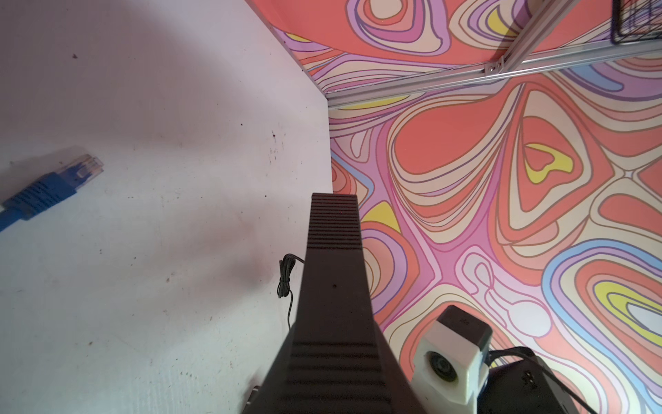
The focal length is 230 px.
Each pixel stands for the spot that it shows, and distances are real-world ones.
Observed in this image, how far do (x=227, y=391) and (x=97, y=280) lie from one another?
175 mm

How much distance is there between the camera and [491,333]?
15.3cm

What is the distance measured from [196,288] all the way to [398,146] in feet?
1.936

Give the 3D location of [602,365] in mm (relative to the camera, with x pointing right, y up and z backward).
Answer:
(630, -357, -542)

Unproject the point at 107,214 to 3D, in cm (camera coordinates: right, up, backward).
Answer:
(-14.9, -0.7, -15.2)

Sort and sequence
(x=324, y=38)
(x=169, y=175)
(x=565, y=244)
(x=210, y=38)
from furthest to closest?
1. (x=565, y=244)
2. (x=324, y=38)
3. (x=210, y=38)
4. (x=169, y=175)

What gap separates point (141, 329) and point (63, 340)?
4.2cm

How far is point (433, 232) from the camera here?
2.096ft

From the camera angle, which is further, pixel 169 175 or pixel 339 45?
pixel 339 45

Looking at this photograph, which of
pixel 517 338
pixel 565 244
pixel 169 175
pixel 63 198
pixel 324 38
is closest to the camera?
pixel 63 198

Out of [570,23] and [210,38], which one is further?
[570,23]

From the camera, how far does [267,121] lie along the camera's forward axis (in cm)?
34.3

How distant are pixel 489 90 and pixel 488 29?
16.5 centimetres

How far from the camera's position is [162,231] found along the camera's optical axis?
18.6 centimetres

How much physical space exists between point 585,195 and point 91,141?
84.2 centimetres

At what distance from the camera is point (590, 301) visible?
54.4cm

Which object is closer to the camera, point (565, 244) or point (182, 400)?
point (182, 400)

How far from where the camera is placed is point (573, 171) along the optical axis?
0.547m

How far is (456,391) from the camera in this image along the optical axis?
0.477 ft

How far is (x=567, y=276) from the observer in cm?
55.5

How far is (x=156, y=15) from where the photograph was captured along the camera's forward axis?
19.0 centimetres

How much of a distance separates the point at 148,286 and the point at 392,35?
1.759 ft

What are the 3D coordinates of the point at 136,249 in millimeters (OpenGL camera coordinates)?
(-143, -32, -167)
